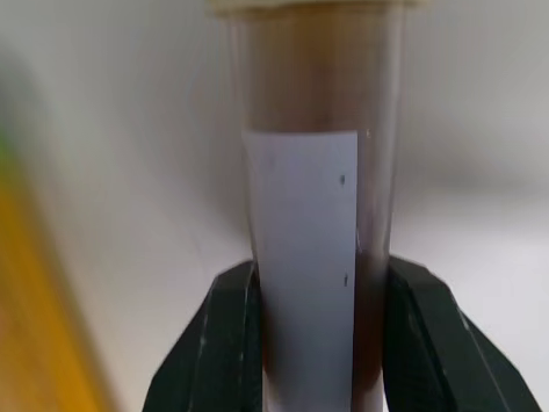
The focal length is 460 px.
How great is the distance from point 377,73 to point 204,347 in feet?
0.153

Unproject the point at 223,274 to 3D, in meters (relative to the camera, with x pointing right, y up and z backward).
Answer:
(-0.009, -0.012, -0.079)

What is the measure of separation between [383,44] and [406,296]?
0.124 ft

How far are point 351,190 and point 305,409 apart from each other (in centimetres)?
4.2

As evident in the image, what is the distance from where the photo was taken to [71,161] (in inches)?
4.16

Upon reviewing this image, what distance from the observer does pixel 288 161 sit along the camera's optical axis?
0.227 feet

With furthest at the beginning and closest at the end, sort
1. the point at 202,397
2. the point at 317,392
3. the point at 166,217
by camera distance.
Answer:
the point at 166,217
the point at 317,392
the point at 202,397

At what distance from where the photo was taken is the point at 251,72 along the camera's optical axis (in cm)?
6.9

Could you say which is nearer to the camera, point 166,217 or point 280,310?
point 280,310

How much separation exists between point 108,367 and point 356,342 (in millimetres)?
73

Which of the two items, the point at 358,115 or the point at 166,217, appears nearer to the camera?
the point at 358,115

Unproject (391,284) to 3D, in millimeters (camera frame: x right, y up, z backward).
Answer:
(20, -13, -78)

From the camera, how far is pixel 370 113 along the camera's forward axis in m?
0.068

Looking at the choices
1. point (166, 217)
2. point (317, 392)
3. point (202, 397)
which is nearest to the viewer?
point (202, 397)

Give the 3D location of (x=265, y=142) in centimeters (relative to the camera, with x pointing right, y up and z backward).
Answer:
(-0.1, 1.0, -7.0)

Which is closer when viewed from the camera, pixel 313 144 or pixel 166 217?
pixel 313 144

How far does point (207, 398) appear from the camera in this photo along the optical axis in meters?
0.061

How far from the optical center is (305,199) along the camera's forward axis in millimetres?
70

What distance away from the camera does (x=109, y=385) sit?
120 millimetres

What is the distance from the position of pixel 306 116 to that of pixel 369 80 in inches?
0.41

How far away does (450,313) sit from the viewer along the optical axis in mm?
67

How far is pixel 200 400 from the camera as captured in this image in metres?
0.060
